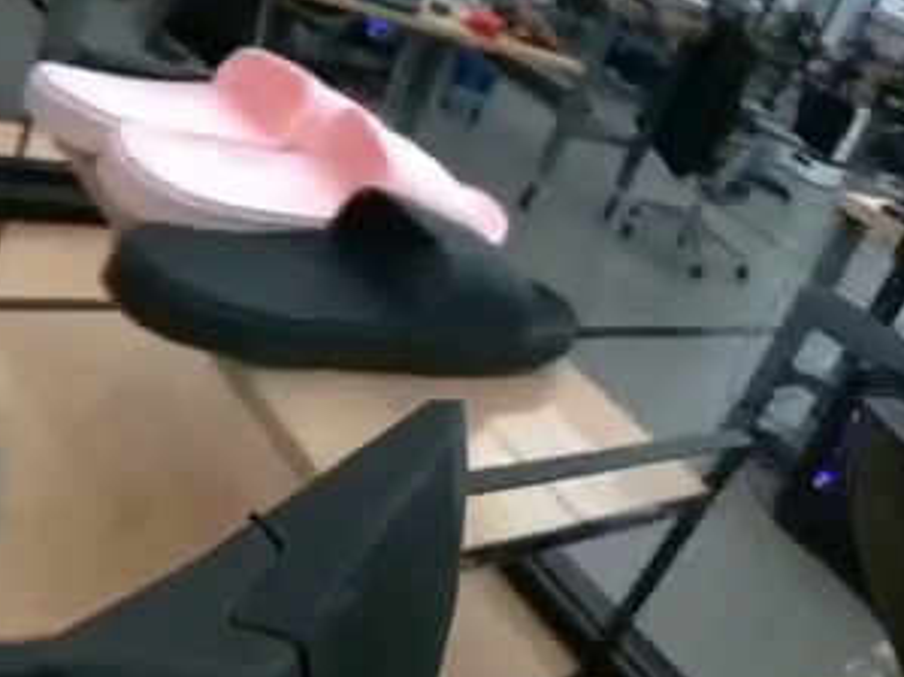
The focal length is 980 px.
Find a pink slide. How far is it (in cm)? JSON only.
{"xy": [264, 95], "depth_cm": 60.0}
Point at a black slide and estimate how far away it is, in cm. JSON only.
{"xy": [379, 294], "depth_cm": 45.3}
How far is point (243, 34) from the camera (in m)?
2.67
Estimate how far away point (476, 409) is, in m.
0.46
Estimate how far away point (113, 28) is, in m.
2.77
